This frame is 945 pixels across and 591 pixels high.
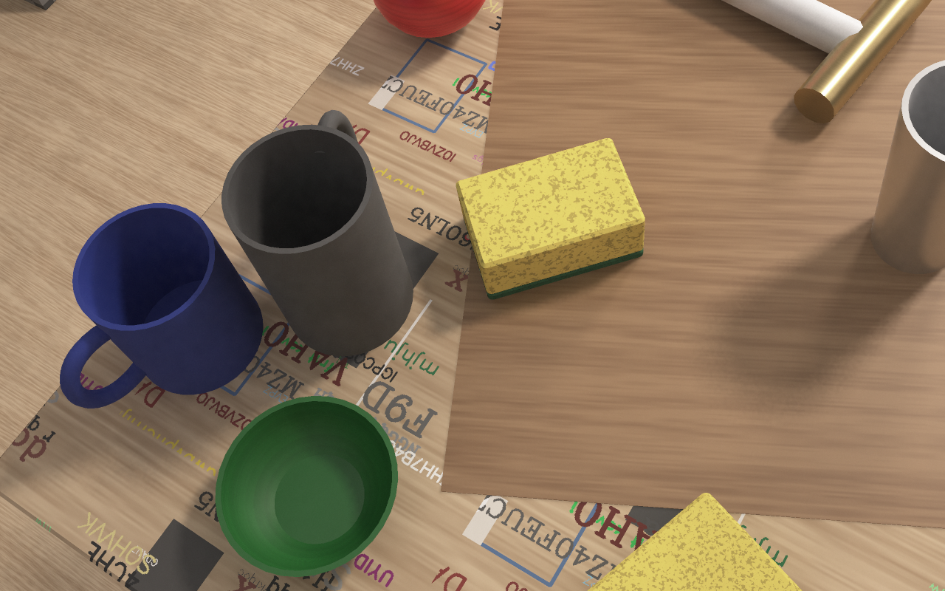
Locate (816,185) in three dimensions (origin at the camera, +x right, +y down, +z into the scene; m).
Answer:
(0.200, -0.064, 0.596)

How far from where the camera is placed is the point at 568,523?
0.52 m

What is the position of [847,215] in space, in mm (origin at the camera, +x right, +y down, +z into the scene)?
(214, -46, 585)

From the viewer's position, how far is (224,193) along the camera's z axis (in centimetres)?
50.2

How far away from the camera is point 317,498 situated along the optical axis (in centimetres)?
53.9

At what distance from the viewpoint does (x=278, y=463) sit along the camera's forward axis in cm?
54.7

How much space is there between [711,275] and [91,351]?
0.34m

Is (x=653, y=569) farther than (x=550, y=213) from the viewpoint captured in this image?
No

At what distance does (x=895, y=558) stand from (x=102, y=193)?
139.6 centimetres

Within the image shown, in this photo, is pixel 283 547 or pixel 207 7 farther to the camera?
pixel 207 7

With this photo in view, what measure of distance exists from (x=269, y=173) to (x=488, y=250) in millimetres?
123

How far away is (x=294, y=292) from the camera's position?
0.52 metres

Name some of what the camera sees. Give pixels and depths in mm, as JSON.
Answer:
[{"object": "sponge", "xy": [551, 218], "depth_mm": 561}, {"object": "bowl", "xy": [306, 486], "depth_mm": 543}]

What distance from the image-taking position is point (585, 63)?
0.66 m

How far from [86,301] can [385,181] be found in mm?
195

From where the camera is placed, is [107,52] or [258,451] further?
[107,52]

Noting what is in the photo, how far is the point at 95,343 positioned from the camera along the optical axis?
0.52 metres

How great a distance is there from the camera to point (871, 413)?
0.53m
